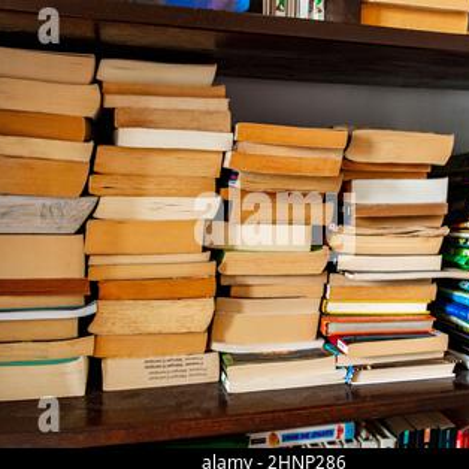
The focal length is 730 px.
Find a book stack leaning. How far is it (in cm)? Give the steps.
Location: (23, 223)
Edges: (17, 399), (26, 53)
Apparent span = sqrt((26 - 17)**2 + (399 - 53)**2) = 346 px
True span ~ 31.1 cm
Depth = focal length * true span / apparent span = 730 * 31.1 / 346 = 65.6 cm
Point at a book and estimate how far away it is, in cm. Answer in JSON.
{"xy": [27, 96], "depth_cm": 64.6}
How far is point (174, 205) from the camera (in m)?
0.683
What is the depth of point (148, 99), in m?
0.668
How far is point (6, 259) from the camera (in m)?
0.654
